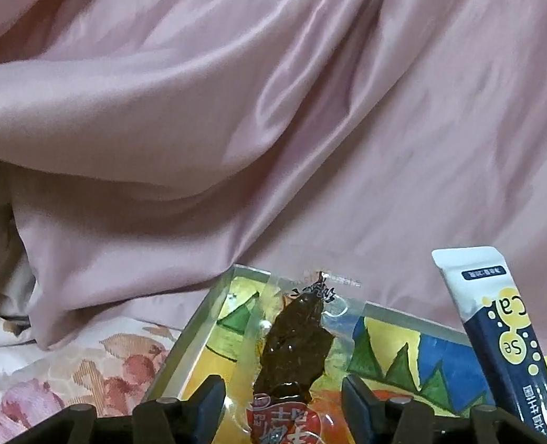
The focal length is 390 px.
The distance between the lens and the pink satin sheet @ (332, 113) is 303 millimetres.
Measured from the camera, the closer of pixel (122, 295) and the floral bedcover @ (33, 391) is the floral bedcover @ (33, 391).
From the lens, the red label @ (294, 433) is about 129 millimetres away.
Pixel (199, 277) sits 334 millimetres from the camera.
